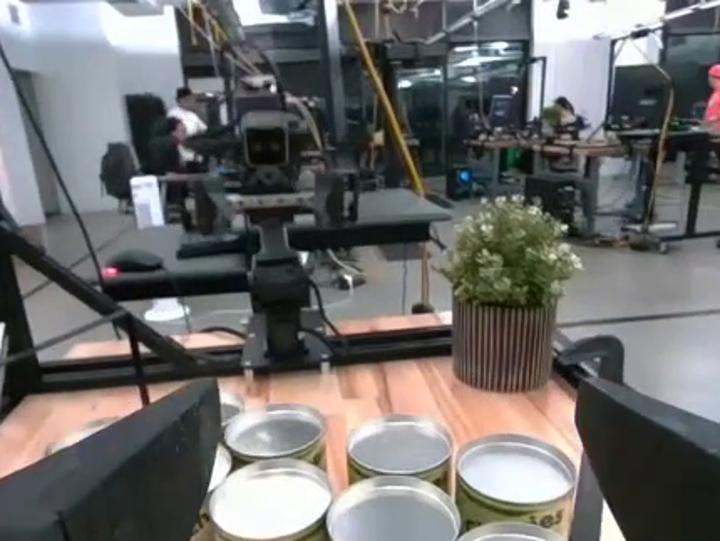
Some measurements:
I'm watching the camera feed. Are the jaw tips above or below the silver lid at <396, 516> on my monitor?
above
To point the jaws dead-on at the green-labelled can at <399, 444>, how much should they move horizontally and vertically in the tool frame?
right 2cm, down 15cm
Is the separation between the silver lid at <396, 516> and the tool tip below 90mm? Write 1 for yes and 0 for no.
0
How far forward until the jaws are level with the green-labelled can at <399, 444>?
19cm
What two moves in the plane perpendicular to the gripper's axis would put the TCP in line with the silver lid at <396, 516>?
right 1cm, down 14cm
